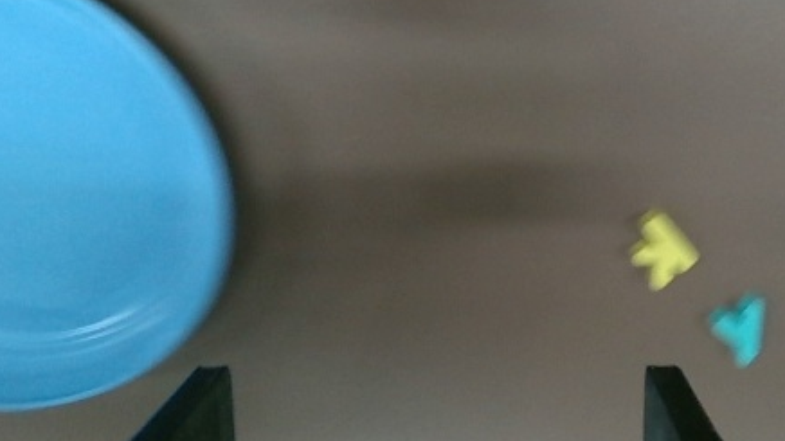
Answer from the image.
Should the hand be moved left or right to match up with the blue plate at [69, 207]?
Going by the photo, left.
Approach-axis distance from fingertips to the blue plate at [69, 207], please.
About 12.8 centimeters along the axis.
